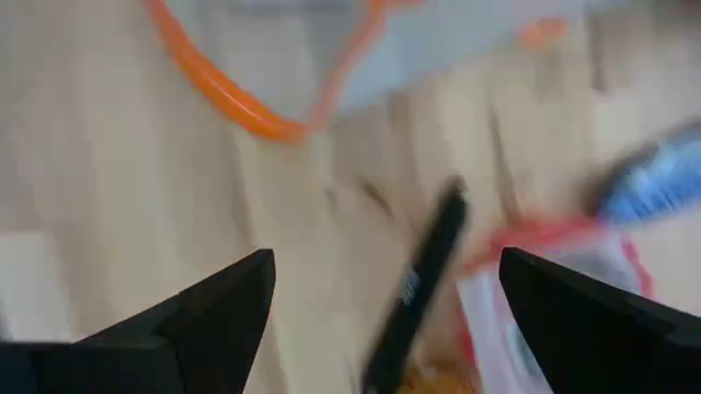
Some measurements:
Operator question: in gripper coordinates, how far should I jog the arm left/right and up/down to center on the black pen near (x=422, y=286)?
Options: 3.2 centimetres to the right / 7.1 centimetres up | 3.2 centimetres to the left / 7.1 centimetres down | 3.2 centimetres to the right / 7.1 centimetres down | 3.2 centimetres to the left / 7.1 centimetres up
3.2 centimetres to the right / 7.1 centimetres down
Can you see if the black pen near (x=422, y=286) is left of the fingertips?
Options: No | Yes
No
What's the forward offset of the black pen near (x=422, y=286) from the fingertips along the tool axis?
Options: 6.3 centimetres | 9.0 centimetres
9.0 centimetres
